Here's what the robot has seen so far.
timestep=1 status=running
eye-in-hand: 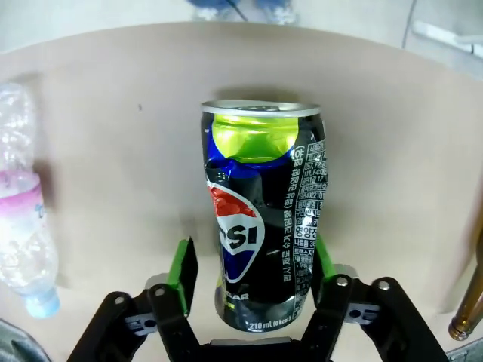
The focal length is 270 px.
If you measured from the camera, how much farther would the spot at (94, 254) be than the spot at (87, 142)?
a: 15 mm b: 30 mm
b: 30 mm
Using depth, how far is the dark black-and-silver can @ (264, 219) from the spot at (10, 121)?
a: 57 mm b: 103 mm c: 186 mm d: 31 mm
c: 186 mm
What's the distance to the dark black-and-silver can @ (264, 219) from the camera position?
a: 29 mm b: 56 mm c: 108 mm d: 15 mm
c: 108 mm
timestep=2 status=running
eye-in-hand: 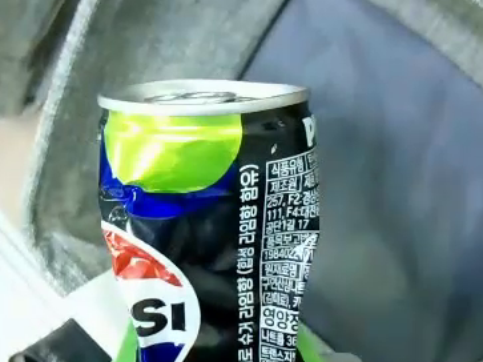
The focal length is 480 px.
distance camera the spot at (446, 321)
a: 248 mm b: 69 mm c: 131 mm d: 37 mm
a: 248 mm
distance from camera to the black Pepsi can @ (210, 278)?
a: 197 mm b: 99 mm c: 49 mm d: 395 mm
b: 99 mm
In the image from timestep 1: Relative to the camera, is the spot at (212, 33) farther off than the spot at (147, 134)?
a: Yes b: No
b: No
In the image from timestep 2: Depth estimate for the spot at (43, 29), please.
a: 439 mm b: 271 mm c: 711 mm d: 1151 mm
b: 271 mm
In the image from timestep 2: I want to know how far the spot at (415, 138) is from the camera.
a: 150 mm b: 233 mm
b: 233 mm
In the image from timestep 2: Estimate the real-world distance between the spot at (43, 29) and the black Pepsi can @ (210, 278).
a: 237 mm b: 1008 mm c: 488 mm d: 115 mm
a: 237 mm
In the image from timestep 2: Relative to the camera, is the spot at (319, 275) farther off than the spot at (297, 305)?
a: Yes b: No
a: Yes
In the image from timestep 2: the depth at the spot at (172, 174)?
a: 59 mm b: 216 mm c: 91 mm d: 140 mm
c: 91 mm
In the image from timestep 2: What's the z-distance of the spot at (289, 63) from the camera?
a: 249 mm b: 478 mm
a: 249 mm
